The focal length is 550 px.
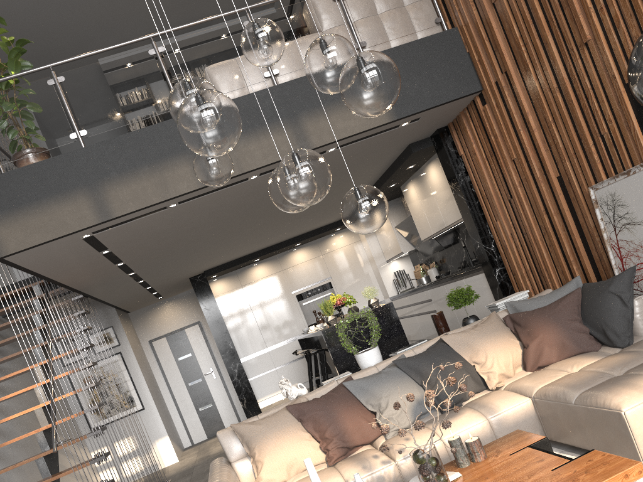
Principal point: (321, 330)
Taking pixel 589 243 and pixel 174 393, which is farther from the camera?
pixel 174 393

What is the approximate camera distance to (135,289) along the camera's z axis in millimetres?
7779

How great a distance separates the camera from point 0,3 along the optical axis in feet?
20.4

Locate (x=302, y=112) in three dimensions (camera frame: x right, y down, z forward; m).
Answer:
(-0.16, -1.83, 4.63)

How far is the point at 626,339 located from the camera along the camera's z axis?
3.60 metres

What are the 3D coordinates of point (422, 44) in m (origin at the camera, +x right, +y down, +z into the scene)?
(0.89, -2.51, 4.84)

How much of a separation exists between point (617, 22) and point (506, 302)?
78.2 inches

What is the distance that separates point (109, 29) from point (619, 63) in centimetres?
658

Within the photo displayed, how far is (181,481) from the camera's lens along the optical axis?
7135mm

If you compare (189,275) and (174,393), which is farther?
(174,393)

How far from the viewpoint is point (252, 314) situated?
9.21m

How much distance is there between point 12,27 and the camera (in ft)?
21.8

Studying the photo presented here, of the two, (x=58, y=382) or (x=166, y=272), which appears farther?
(x=58, y=382)

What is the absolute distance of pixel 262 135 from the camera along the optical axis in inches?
180

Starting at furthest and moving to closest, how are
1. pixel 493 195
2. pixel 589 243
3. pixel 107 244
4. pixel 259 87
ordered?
pixel 493 195 > pixel 107 244 > pixel 259 87 > pixel 589 243

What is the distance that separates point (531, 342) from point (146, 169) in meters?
3.25

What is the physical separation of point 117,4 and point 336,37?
6.13 metres

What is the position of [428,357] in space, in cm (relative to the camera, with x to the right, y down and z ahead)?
(77, 20, 397)

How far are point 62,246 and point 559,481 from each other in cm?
407

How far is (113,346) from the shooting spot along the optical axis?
867cm

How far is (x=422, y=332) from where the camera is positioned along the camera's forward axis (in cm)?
848

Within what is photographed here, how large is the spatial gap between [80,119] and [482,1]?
133 inches

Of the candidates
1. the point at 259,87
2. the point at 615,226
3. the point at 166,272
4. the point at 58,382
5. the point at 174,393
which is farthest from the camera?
the point at 174,393
